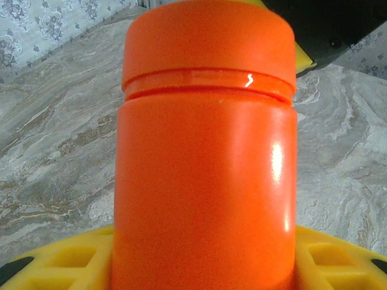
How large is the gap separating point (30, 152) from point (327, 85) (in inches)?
21.89

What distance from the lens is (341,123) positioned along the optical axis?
16.82 inches

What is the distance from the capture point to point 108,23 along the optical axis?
23.32 inches

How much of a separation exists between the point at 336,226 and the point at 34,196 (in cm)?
39.1

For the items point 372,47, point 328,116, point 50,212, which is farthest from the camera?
point 372,47

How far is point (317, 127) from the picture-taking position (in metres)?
0.42

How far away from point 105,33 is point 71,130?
12.34 inches

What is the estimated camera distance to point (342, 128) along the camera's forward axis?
0.42m

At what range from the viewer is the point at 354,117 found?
44.1 cm

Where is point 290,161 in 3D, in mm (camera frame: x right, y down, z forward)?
(24, 4, 61)

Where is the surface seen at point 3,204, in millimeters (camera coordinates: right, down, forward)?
(-238, 74, 291)

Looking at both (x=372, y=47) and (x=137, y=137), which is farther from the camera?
(x=372, y=47)

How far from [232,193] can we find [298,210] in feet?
1.00

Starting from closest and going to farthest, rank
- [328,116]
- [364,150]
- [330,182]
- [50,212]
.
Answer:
[50,212] < [330,182] < [364,150] < [328,116]

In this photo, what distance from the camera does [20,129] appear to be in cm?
36.4

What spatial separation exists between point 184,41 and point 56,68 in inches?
20.18

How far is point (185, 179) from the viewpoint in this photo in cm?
5.2

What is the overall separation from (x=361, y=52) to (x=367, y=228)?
0.46 metres

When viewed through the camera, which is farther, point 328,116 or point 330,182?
point 328,116

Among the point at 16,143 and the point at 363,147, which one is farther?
the point at 363,147

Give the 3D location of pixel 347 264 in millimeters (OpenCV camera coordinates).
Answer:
(40, 31, 62)

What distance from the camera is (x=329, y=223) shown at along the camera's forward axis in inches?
12.14

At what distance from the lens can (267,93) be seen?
2.25 inches
